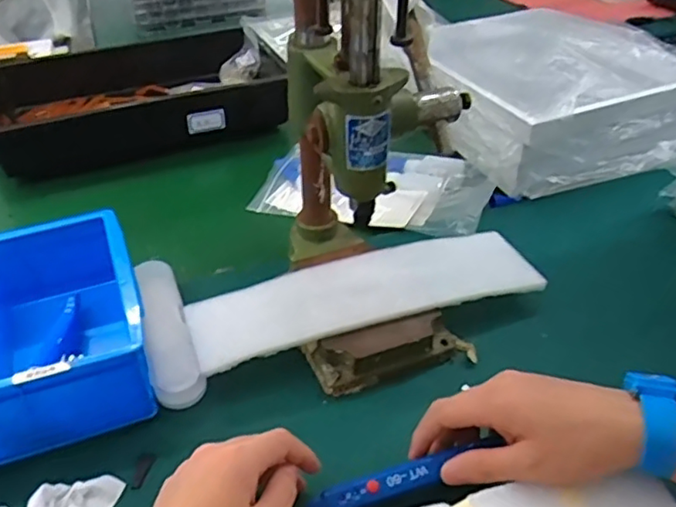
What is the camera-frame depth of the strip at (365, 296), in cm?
57.6
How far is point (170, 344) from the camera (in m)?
0.565
